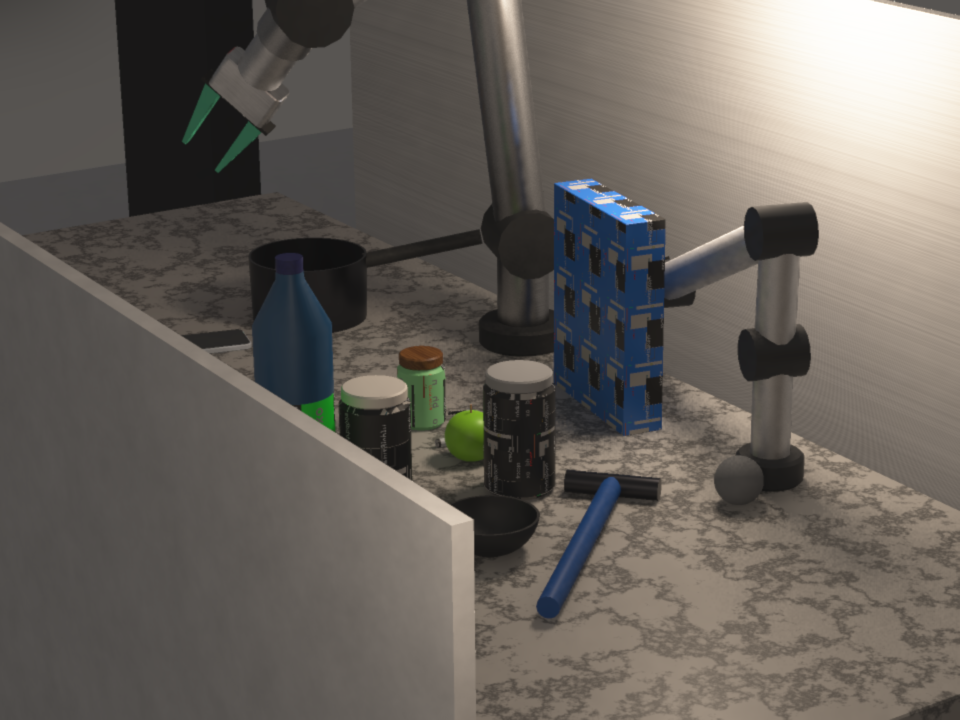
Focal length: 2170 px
Determine the distance from the box at 609,304 to point 270,283. In metres, please.
Approximately 0.60 meters.
When you look at this photo, can you tell me which of the two, the pot at 347,273 or the ball at 738,480, is positioned farther away from the camera that took it?
The pot.
Depth reading at the jar at 424,385, in metres?
Approximately 2.69 meters.
